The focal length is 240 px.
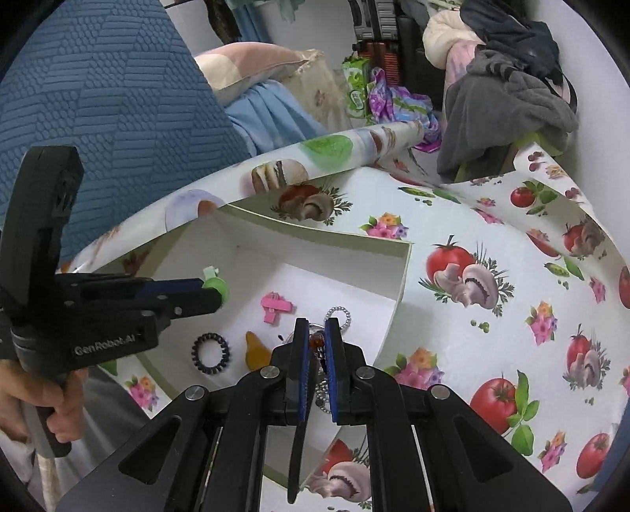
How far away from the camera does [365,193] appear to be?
0.333m

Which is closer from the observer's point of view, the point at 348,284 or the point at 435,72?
the point at 348,284

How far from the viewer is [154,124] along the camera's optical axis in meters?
0.228

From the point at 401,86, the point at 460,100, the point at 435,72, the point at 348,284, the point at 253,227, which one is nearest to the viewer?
the point at 253,227

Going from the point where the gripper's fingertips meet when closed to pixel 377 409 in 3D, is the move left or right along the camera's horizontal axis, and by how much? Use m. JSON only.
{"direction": "right", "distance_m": 0.017}

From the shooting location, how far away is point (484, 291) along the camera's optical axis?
223 mm

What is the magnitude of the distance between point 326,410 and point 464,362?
14.5 centimetres

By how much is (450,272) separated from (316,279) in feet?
0.513

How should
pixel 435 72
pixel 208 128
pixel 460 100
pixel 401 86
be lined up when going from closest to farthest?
1. pixel 208 128
2. pixel 460 100
3. pixel 435 72
4. pixel 401 86

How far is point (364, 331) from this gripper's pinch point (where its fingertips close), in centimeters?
12.5

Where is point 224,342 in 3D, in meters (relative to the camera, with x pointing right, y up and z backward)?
(-0.106, -0.095, -0.266)

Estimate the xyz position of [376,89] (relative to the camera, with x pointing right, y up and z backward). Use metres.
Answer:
(0.327, 0.901, -0.990)

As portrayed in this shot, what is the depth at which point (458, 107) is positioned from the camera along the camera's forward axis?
1.696 ft

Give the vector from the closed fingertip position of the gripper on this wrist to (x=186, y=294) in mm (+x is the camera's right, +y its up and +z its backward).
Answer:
(-82, 17, -9)

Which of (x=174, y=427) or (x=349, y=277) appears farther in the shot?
(x=349, y=277)

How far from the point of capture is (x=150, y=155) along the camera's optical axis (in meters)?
0.243

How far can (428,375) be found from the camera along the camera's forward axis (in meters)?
0.198

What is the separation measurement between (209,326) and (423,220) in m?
0.306

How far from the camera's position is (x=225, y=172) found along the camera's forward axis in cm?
25.4

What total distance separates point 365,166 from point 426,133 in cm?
78.5

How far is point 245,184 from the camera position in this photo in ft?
0.799

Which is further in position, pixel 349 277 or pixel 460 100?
pixel 460 100

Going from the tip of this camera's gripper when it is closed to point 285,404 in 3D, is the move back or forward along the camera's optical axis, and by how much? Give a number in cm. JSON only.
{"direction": "back", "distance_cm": 6.5}

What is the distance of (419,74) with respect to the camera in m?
0.926

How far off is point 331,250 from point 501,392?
23.5 cm

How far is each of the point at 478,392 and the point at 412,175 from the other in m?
0.542

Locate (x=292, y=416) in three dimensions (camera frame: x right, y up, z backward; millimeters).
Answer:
(-6, -45, -61)
